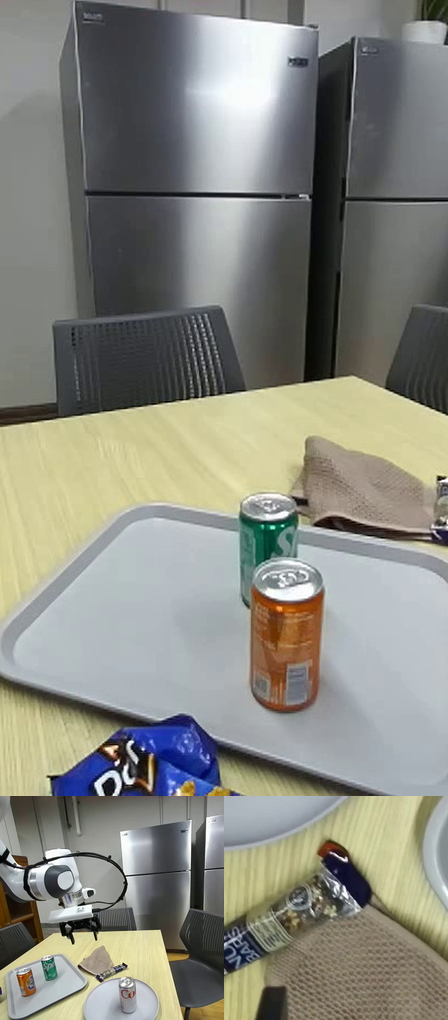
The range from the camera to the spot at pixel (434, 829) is 333 millimetres.
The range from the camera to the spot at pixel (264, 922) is 367 millimetres.
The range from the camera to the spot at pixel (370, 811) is 348 millimetres.
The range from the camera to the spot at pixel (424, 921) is 383 millimetres.
